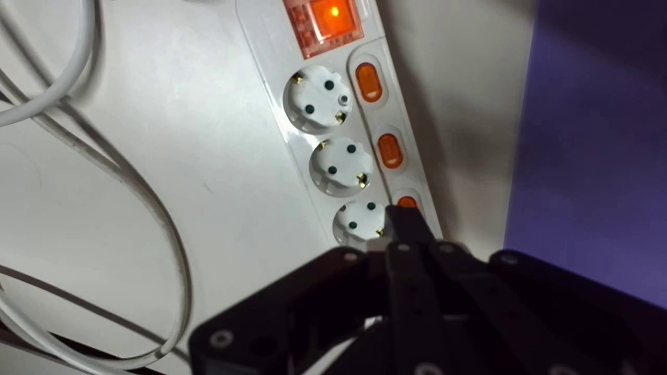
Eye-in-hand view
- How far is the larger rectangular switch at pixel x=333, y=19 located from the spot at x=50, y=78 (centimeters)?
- 20.1 cm
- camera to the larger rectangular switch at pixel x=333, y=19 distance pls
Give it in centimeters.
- 20.5 cm
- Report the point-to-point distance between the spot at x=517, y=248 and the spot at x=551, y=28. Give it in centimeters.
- 15.3 cm
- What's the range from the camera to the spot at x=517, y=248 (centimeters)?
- 28.8 cm
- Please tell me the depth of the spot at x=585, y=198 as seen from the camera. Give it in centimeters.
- 27.2 cm
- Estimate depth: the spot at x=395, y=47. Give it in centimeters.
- 24.3 cm
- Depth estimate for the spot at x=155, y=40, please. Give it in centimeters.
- 24.8 cm
